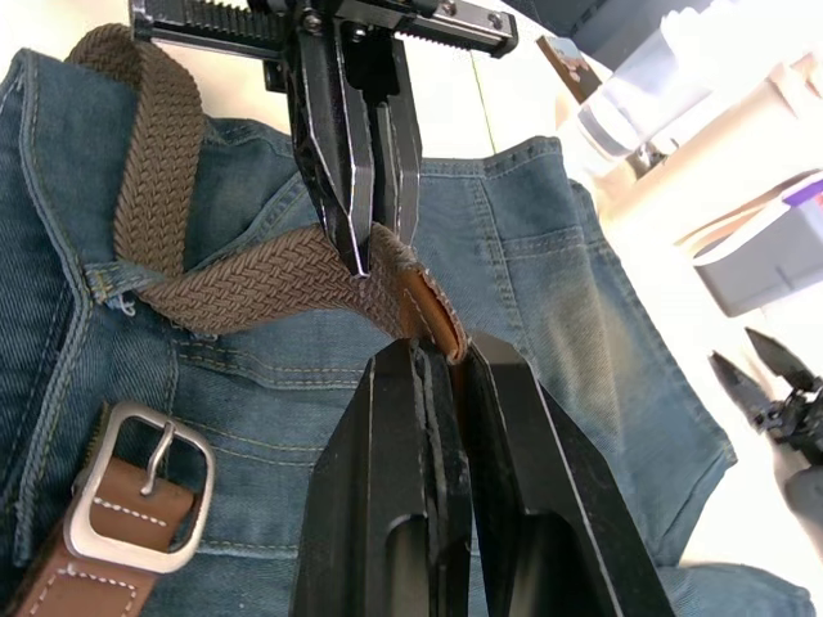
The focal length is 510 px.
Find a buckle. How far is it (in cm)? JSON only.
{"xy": [84, 540], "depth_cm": 11.8}
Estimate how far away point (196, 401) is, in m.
0.185
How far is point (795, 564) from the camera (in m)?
0.347
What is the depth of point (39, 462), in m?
0.140
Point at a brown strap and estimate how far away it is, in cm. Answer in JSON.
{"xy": [70, 585], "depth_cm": 11.7}
